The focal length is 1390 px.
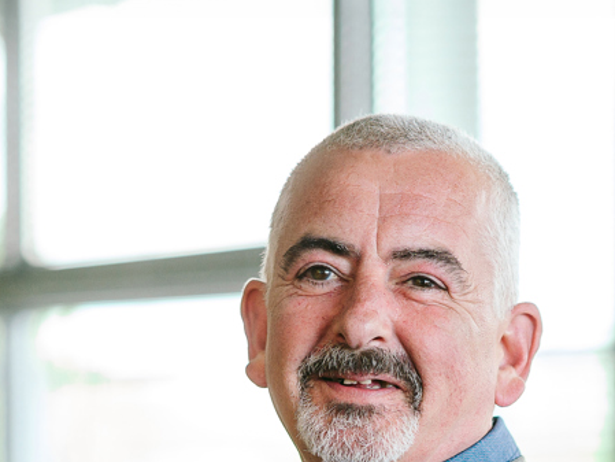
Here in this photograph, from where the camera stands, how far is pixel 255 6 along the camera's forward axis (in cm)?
374

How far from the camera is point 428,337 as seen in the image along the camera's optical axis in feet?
5.73

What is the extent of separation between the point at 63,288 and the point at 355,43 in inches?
57.7

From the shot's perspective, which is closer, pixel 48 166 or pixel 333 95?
pixel 333 95

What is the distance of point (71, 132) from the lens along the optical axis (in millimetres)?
4380

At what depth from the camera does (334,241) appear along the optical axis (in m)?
1.79

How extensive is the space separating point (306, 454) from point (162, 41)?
2.48 meters

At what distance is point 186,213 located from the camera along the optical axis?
13.0ft

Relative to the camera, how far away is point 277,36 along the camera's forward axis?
12.0ft

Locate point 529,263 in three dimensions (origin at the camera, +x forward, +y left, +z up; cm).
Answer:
(281, -44, -7)

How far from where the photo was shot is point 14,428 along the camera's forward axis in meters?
4.56

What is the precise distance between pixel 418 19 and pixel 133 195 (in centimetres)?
127

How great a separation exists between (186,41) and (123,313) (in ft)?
2.70

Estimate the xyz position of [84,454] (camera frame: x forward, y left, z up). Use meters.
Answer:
(4.32, 0.70, -0.70)

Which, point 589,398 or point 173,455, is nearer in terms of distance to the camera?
point 589,398

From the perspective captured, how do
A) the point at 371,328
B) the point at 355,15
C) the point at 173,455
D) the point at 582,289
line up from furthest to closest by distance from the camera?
the point at 173,455 → the point at 355,15 → the point at 582,289 → the point at 371,328

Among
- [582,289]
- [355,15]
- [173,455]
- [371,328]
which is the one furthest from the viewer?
[173,455]

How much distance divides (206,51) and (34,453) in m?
1.51

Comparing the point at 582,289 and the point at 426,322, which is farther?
the point at 582,289

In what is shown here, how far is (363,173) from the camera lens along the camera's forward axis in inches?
71.6

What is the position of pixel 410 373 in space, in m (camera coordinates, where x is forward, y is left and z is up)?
(1.74, -0.13, -0.18)

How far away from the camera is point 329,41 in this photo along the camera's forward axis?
11.4ft

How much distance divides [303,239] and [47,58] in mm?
2875
